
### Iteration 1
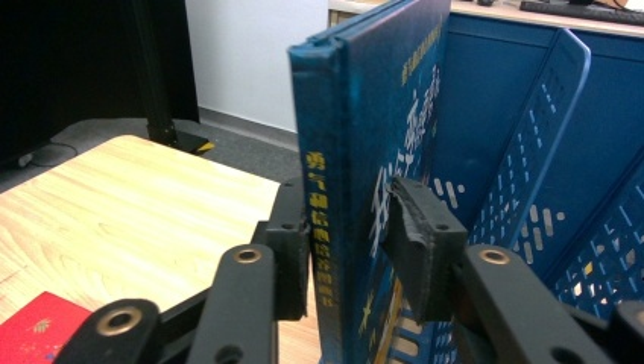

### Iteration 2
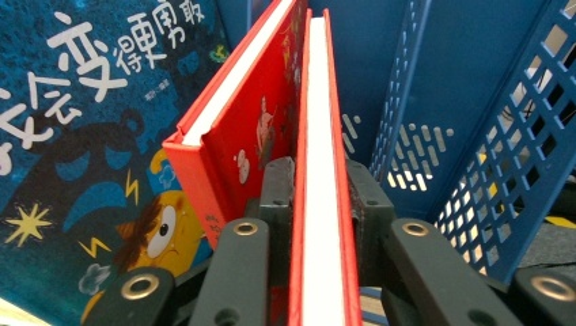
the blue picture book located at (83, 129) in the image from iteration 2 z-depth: 14 centimeters
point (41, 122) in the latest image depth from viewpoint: 13 centimeters
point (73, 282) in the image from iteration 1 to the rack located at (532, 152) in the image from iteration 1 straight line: 43 centimeters
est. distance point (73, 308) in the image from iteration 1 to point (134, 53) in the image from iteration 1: 137 centimeters
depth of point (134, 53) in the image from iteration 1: 136 centimeters
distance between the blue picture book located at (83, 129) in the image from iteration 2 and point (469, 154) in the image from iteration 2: 28 centimeters
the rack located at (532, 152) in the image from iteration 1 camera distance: 19 centimeters
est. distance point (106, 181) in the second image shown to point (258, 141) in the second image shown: 10 centimeters
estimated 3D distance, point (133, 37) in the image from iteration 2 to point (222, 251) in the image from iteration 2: 16 centimeters
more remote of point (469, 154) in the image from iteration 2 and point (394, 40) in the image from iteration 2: point (469, 154) in the image from iteration 2
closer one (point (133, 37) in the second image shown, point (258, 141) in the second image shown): point (258, 141) in the second image shown
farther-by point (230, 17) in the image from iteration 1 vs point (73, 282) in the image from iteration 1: 115 centimeters
